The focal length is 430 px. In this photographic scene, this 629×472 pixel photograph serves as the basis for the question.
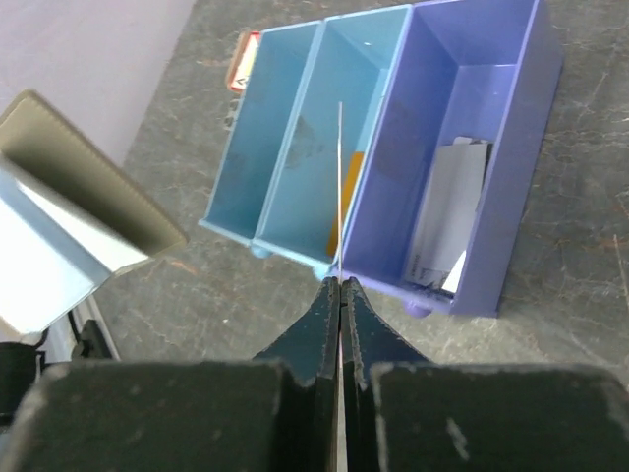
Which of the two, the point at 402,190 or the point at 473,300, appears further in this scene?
the point at 402,190

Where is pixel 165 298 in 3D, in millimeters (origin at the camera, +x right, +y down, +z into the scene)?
(-172, 73, 508)

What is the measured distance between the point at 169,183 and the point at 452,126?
0.386 meters

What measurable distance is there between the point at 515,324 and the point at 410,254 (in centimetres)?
8.1

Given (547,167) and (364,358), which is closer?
(364,358)

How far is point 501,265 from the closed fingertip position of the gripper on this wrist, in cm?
13.3

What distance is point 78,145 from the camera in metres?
0.214

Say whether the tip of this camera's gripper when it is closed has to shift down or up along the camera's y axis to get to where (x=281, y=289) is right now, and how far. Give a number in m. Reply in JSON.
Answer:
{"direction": "down", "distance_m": 0.030}

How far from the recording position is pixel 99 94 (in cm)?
66.7

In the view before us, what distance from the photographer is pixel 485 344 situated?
252mm

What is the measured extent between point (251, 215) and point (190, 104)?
0.867ft

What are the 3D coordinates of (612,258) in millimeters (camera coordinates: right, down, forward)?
(160, 12, 215)

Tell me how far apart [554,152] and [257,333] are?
281mm

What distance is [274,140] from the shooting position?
37.3cm

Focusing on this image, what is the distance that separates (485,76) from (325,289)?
22.7cm

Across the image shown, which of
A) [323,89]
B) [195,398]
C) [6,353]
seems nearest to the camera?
[195,398]

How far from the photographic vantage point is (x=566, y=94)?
24.7 centimetres

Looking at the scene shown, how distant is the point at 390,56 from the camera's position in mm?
315

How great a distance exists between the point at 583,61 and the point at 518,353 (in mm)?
179

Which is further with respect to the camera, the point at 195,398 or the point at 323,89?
the point at 323,89

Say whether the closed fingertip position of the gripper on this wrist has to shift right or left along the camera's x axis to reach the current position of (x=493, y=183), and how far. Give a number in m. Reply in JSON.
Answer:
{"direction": "right", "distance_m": 0.078}

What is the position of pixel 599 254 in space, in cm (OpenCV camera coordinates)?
(15.5, 1.0, 21.9)

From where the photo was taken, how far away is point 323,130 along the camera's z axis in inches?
12.39

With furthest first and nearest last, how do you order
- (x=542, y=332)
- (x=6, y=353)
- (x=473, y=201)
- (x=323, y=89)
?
1. (x=6, y=353)
2. (x=323, y=89)
3. (x=473, y=201)
4. (x=542, y=332)

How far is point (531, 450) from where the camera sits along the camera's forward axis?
2.9 cm

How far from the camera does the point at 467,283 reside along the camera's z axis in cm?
20.1

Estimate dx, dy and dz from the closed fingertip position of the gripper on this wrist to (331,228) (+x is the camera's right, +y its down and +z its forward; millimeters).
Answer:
(5, -23, 193)
